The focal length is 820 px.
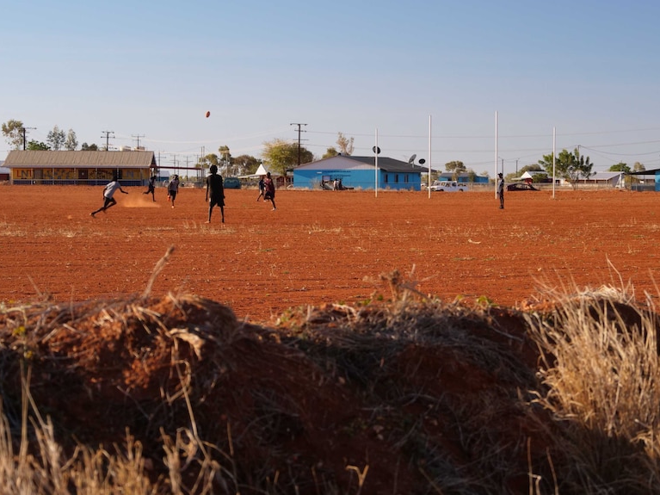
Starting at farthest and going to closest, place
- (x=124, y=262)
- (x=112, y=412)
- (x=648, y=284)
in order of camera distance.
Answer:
(x=124, y=262)
(x=648, y=284)
(x=112, y=412)

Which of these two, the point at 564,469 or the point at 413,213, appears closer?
the point at 564,469

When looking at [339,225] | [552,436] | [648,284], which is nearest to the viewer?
[552,436]

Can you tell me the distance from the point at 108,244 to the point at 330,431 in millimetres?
15171

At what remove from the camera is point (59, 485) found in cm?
364

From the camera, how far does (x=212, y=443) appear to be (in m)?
4.30

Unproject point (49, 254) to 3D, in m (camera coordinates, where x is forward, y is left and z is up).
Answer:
(16.65, 5.70, -0.14)

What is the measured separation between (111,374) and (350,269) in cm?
1020

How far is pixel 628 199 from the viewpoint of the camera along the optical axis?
5399cm

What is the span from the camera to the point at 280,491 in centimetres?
431

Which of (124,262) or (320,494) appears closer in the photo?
(320,494)

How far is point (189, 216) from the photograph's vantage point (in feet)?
100

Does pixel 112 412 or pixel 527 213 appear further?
pixel 527 213

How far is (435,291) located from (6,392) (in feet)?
26.9

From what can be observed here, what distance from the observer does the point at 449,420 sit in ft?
16.6

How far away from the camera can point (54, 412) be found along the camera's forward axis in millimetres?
4206

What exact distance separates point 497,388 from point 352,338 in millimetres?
992

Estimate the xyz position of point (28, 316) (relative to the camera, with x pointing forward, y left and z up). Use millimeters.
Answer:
(4967, 1826, -417)

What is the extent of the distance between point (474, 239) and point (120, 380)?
57.1ft

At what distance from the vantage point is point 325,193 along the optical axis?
221 feet

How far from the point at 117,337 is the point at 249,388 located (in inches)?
30.9

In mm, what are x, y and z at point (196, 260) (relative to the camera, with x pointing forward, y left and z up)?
(15666, 2545, -246)

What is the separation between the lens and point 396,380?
518cm
